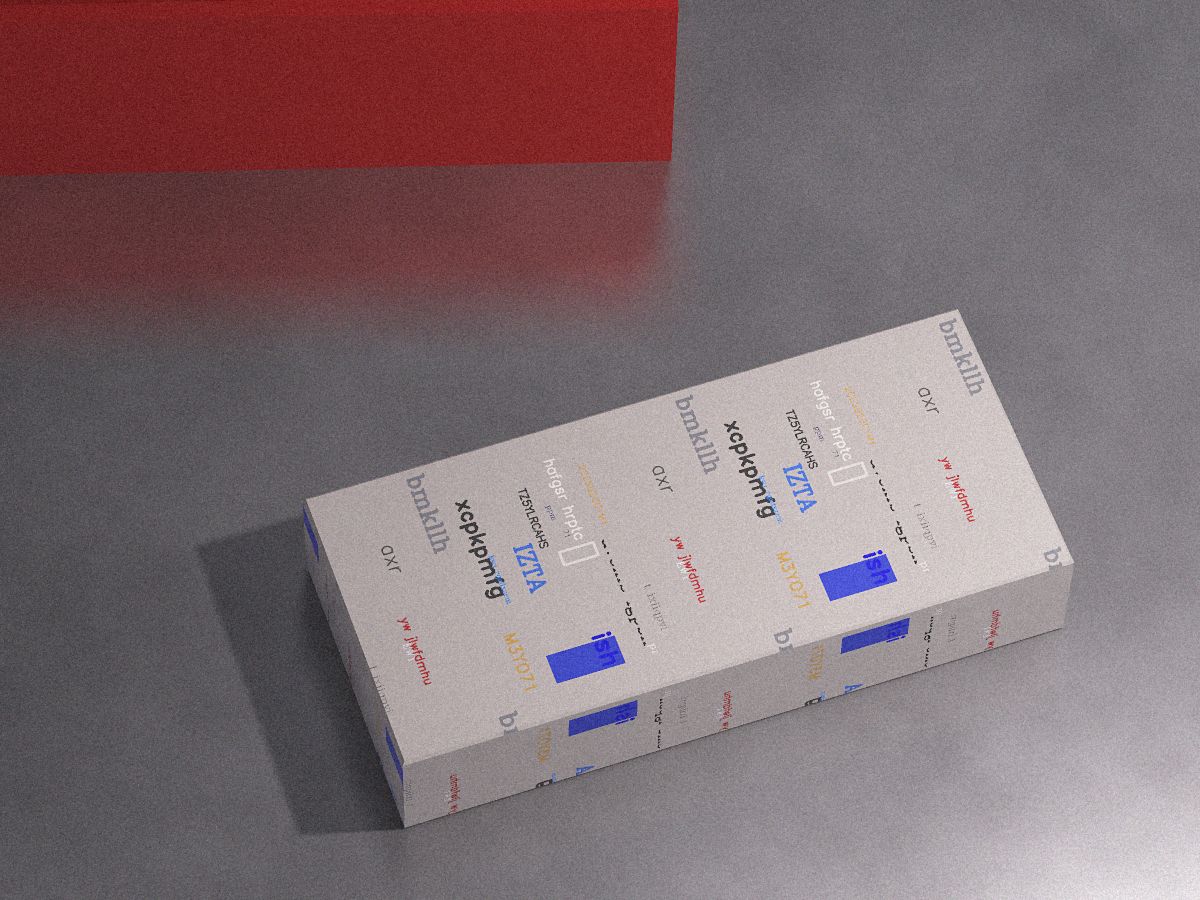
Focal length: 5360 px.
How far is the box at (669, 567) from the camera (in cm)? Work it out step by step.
Physical span ≈ 19.4 cm
Edge pixels: (345, 666), (1025, 459)
Span in pixels = √((1025 - 345)² + (666 - 459)²) = 711 px
Depth = focal length × physical span / span in pixels = 5360 × 19.4 / 711 = 146.3 cm
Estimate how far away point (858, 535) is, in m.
1.448
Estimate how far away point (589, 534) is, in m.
1.447
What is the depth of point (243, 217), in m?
1.543
